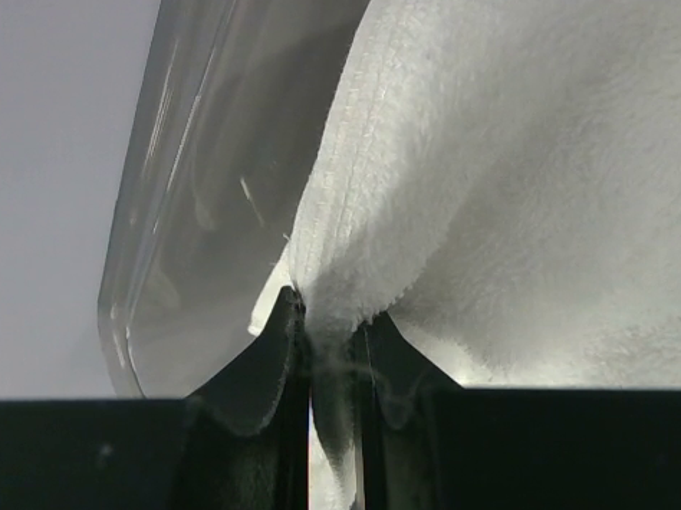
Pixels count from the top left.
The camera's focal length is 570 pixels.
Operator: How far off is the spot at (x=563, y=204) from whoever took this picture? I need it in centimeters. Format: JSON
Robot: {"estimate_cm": 13}
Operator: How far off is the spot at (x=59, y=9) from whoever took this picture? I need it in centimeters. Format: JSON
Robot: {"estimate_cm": 12}
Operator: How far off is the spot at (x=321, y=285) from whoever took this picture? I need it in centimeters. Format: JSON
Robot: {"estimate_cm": 13}
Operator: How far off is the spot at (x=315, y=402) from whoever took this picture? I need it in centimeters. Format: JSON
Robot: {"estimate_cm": 12}
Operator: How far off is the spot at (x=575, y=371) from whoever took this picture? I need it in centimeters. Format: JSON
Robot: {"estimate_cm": 14}
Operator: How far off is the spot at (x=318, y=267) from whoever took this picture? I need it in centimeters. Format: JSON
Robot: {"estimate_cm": 13}
